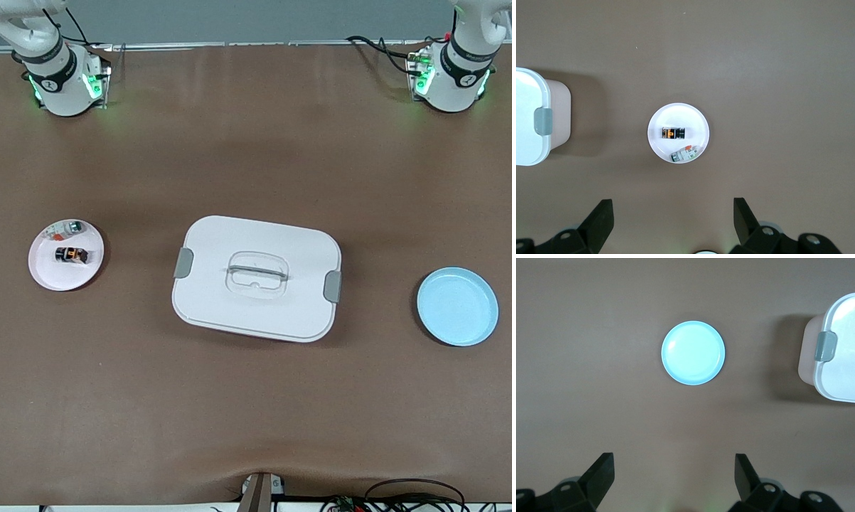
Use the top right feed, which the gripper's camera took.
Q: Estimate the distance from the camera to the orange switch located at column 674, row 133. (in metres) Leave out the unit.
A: 0.597
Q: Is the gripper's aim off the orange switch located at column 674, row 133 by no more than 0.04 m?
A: Yes
